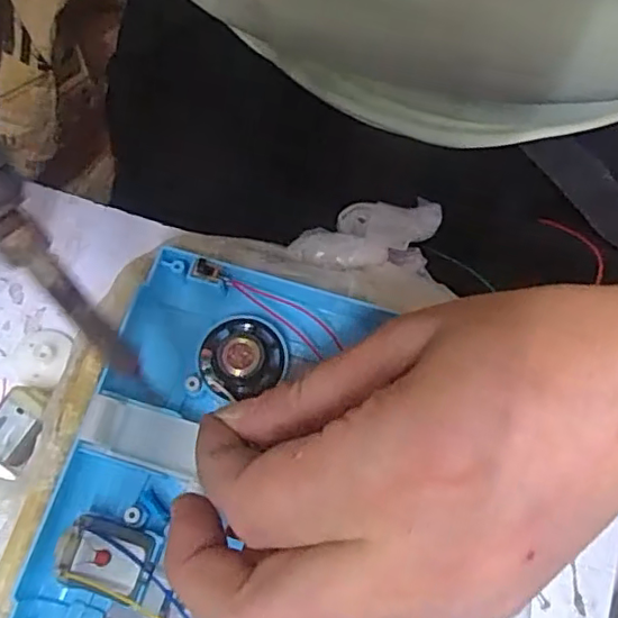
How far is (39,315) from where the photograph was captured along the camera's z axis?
0.258 m

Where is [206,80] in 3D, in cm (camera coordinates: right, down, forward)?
(-5.8, -12.8, 36.2)

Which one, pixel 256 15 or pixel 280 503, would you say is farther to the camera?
pixel 256 15

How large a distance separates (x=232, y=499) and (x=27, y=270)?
7.9 centimetres

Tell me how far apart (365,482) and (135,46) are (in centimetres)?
32.3

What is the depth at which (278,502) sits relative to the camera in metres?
0.142

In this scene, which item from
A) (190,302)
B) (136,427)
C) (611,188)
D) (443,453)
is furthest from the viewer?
(611,188)

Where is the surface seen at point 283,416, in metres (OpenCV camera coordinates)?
(-0.007, 0.029, 0.172)

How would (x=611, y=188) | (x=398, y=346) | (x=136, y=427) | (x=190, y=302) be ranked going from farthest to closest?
(x=611, y=188)
(x=190, y=302)
(x=136, y=427)
(x=398, y=346)

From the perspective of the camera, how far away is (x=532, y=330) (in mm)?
150

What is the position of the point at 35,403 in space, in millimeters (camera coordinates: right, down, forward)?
(-99, 34, 229)

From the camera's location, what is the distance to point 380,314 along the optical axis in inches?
8.73

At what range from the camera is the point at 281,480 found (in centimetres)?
14.3

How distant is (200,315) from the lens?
22.6 centimetres

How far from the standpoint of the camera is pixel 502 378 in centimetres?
14.1

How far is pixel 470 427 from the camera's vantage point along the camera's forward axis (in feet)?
0.440

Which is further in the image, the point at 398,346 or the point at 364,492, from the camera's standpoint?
the point at 398,346

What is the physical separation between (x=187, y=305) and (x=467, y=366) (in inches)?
4.57

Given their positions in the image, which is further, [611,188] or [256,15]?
[611,188]

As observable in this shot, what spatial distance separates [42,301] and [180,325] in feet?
0.243

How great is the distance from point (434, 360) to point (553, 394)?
27 millimetres

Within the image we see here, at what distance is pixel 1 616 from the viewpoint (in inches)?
7.34

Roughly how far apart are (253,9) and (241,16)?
0.036ft
